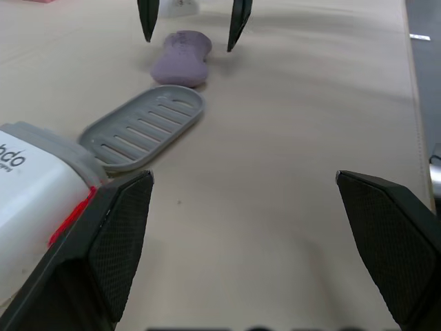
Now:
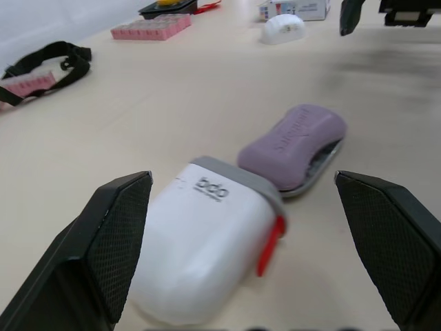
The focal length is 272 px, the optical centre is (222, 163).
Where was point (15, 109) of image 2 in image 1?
out of view
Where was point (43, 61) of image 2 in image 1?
out of view
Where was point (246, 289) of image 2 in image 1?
hidden
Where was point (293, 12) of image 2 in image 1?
out of view
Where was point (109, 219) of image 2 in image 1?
on the gripper
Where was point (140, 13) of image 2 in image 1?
out of view
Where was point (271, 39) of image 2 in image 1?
[164, 11]
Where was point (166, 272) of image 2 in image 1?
out of view
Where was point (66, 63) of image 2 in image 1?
out of view
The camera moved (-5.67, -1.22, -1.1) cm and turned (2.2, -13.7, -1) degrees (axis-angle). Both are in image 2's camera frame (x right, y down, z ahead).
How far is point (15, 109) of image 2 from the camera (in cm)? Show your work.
Match in image 1: out of view, so can't triangulate
Depth ≈ 37.2 cm
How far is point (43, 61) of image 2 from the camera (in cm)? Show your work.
Match in image 1: out of view, so can't triangulate
Depth ≈ 53.6 cm
